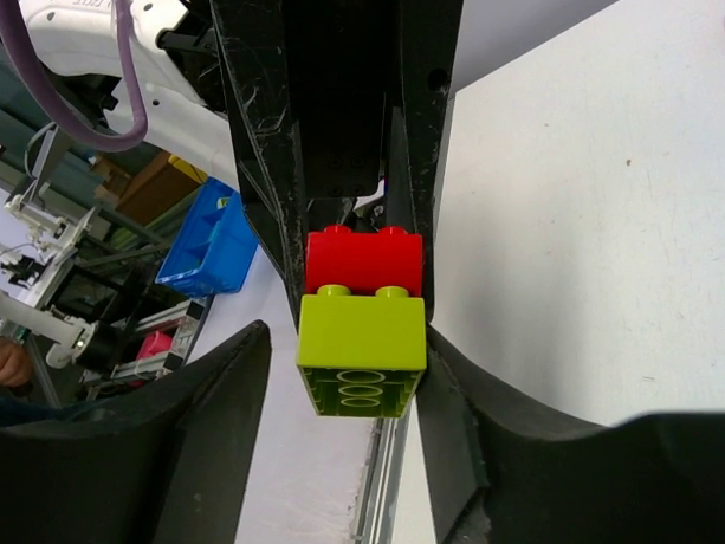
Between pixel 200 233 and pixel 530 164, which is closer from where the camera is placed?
pixel 530 164

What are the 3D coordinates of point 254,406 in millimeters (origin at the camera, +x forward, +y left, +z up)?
(130, 30, -38)

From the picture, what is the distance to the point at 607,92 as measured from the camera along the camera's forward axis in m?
0.470

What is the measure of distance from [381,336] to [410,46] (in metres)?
0.097

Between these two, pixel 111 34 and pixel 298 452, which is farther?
pixel 298 452

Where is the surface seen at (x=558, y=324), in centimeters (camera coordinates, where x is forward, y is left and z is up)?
(37.6, -16.0, -4.3)

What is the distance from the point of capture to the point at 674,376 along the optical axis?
0.986 ft

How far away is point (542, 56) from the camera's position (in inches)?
22.73

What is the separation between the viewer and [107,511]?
5.9cm

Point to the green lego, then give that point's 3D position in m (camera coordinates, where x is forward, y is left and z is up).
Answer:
(361, 343), at (0.114, 0.000, -0.018)

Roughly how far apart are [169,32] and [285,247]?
0.224 m

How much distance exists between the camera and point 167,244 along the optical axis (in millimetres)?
2833

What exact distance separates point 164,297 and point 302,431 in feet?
5.460

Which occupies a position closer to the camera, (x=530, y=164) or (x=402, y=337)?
(x=402, y=337)

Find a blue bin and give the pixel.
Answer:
(208, 240)

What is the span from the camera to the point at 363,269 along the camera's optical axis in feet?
0.418

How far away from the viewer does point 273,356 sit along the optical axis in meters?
0.644

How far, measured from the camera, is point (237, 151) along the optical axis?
7.11 inches

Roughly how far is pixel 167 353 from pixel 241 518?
42.0cm
